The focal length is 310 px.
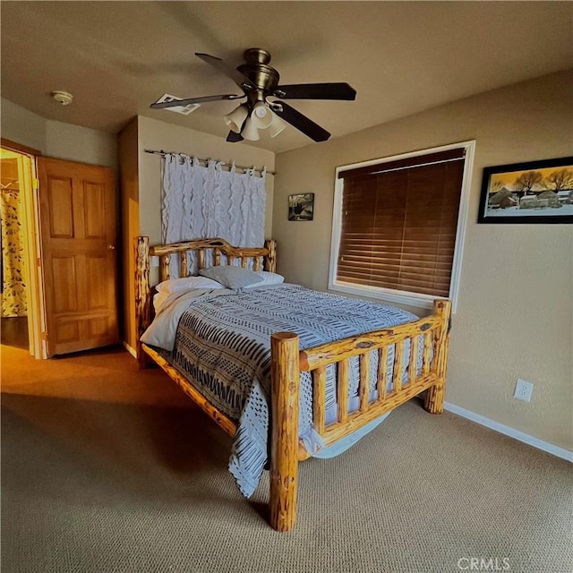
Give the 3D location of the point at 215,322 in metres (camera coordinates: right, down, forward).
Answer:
(-0.47, 0.24, 2.05)

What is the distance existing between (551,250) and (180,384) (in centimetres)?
261

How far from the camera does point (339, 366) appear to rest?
1609 mm

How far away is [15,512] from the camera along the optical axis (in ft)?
4.76

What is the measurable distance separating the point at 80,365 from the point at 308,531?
109 inches

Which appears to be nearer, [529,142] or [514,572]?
[514,572]

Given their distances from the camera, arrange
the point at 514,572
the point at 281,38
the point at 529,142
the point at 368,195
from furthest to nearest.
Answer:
1. the point at 368,195
2. the point at 529,142
3. the point at 281,38
4. the point at 514,572

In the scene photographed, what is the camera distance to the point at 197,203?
3344mm

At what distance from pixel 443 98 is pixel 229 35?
1626 millimetres

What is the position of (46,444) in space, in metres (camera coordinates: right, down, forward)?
(-1.49, 0.98, 1.93)

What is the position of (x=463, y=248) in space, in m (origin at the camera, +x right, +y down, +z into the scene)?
(1.36, -0.29, 2.40)

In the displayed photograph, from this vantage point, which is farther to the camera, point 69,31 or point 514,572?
point 69,31

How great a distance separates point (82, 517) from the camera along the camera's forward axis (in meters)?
1.44

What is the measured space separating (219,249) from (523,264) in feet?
9.02

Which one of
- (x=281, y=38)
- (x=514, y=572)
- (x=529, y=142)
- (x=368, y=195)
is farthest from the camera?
(x=368, y=195)

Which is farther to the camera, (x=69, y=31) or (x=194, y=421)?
(x=194, y=421)

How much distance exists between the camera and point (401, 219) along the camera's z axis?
2.82 meters

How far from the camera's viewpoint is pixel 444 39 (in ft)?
5.53

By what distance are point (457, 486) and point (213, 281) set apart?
2430 millimetres

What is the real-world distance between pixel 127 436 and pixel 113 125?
295 centimetres

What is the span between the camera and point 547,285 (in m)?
2.02

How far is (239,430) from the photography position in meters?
1.40

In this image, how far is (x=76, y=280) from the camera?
3309mm
